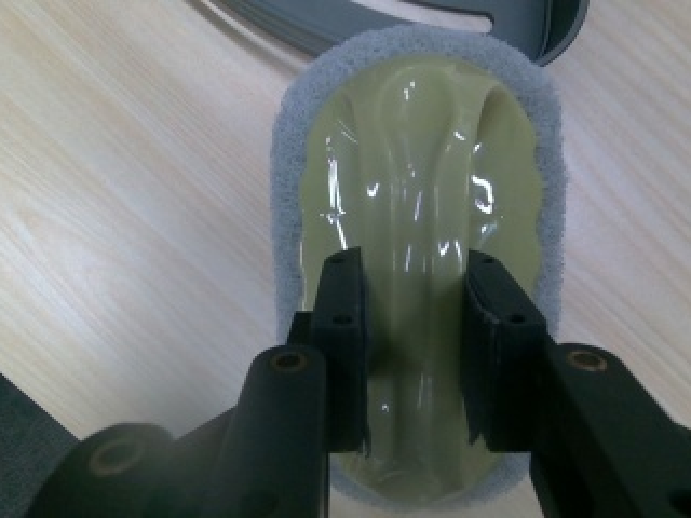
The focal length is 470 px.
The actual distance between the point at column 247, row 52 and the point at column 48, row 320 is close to 158 millimetres.
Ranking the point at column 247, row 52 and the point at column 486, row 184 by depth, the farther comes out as the point at column 247, row 52.
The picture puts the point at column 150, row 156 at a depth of 216 millimetres.
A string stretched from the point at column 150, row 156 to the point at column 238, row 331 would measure 89 millimetres.
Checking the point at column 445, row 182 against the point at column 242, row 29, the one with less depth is the point at column 445, row 182.
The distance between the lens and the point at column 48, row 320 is 232 millimetres.
